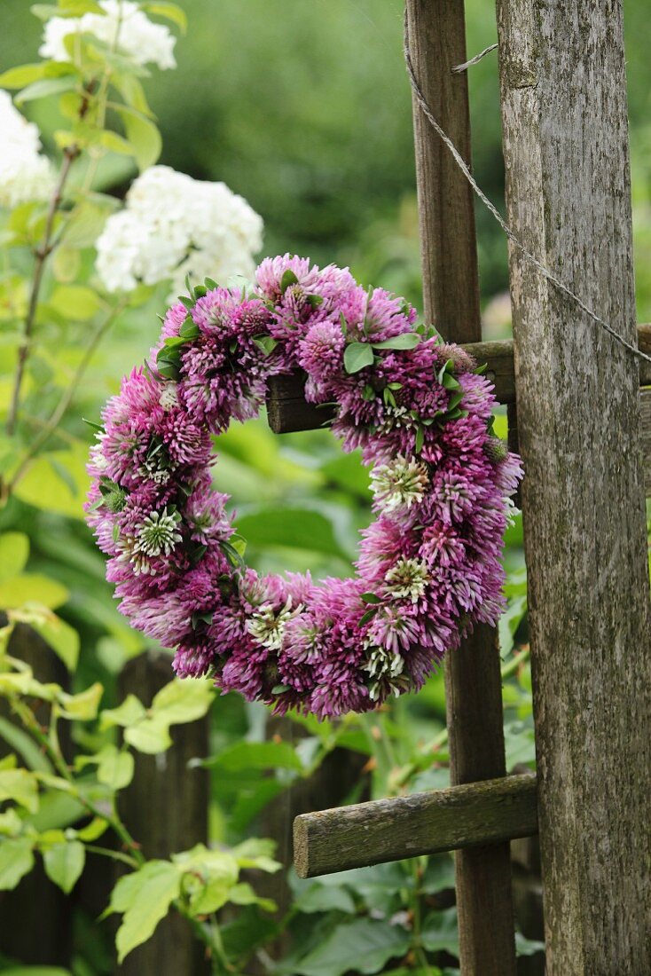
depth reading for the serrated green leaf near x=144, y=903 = 1.04 m
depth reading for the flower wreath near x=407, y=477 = 0.87 m
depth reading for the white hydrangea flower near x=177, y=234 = 1.16 m
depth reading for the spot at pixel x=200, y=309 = 0.88 m
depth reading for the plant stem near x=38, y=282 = 1.23 m
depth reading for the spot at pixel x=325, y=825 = 0.88 m
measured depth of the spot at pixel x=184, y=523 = 0.88 m
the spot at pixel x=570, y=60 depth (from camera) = 0.90 m
